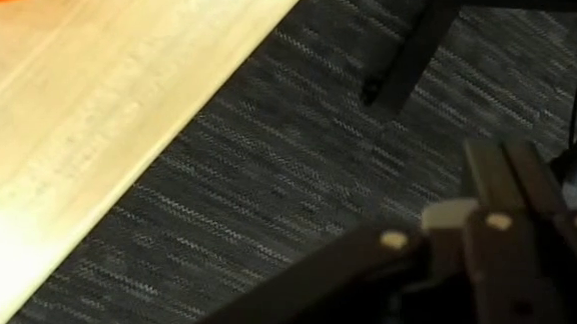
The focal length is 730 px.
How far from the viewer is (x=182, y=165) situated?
1.499 metres

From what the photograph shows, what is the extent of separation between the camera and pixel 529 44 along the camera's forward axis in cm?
157.4

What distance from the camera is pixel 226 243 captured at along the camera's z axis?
1557 mm

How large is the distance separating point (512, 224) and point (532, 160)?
3.1 centimetres

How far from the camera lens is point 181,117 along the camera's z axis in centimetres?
45.3

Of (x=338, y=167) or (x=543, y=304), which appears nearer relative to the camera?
(x=543, y=304)

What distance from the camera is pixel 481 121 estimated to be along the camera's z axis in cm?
160.6

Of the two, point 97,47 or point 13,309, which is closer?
point 97,47

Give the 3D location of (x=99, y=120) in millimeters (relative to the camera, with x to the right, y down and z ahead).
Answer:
(-109, -25, 443)

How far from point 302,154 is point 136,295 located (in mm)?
434

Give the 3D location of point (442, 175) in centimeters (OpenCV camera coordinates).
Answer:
(34.5, 3.1, 162.6)

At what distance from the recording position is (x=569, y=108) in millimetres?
1639

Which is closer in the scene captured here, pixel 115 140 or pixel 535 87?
pixel 115 140

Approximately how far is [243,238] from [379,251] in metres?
1.459

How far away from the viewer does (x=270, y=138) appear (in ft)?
4.982

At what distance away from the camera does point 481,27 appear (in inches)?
60.63

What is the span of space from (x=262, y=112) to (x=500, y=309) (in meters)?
1.415
